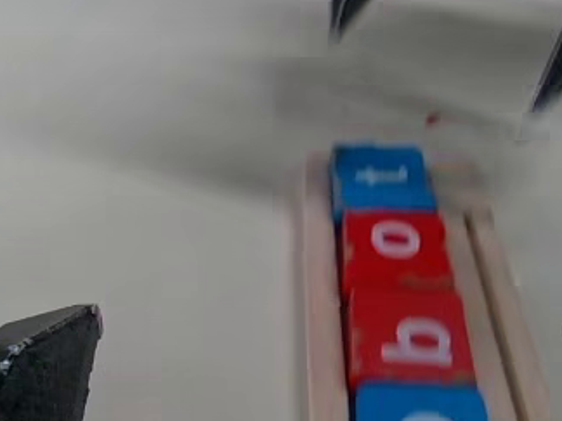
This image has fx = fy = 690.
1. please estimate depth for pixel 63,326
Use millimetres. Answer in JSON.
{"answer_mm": 89}
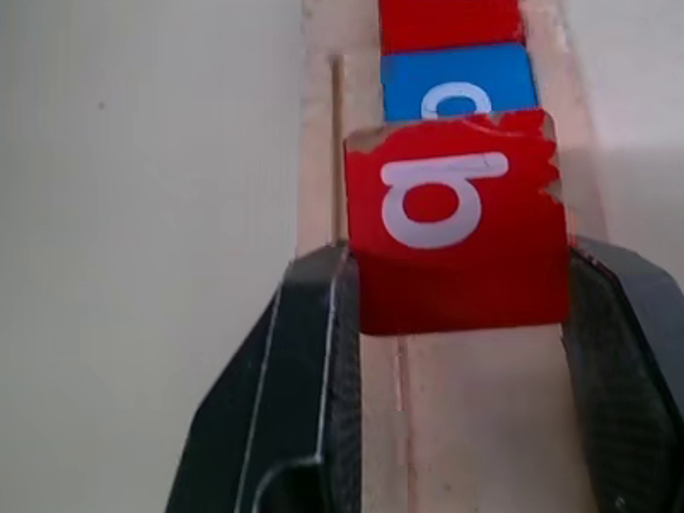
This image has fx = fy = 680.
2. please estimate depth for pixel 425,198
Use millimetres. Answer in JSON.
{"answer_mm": 96}
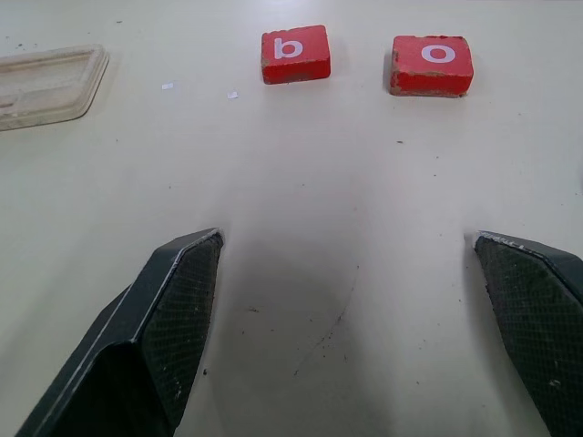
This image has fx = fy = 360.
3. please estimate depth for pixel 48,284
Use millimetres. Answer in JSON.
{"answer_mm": 108}
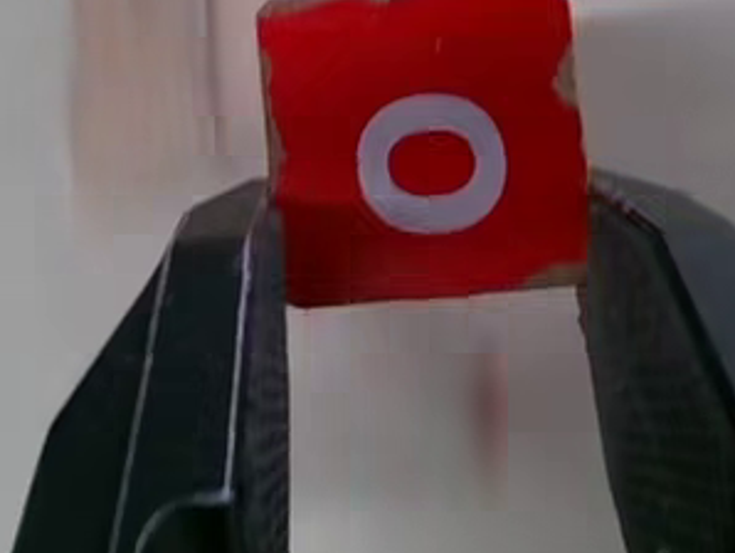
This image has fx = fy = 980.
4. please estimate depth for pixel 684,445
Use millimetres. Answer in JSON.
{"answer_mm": 70}
